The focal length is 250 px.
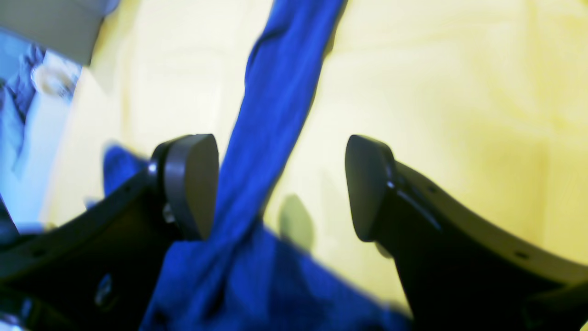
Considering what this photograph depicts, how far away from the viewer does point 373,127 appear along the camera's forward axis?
0.153m

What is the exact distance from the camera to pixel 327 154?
0.548 feet

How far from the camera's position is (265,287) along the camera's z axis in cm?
16.9

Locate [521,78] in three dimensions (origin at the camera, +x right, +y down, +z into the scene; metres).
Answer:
(0.109, -0.042, 0.119)

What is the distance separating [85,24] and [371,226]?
0.543 meters

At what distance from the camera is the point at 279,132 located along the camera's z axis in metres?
0.191

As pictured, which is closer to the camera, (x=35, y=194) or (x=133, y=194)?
(x=133, y=194)

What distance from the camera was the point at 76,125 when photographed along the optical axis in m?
0.426

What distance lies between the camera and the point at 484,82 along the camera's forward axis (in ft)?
0.417

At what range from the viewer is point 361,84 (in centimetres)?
16.3

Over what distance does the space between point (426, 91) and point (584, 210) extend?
0.277ft

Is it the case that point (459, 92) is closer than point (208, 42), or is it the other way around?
point (459, 92)

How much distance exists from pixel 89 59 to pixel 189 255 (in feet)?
1.429

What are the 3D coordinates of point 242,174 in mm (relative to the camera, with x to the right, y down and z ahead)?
(-40, 7, 201)

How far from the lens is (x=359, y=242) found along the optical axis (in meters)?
0.145

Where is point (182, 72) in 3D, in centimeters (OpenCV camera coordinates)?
(-12.4, -10.5, 28.1)

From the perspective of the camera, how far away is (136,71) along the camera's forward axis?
0.343 metres

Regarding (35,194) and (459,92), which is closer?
(459,92)

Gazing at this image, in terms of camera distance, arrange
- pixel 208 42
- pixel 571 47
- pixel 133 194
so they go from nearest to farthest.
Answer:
pixel 133 194 < pixel 571 47 < pixel 208 42

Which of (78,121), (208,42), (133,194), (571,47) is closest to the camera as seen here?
(133,194)

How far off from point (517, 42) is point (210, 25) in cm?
26.4

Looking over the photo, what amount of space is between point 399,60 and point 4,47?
1031mm

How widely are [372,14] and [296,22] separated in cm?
6.4
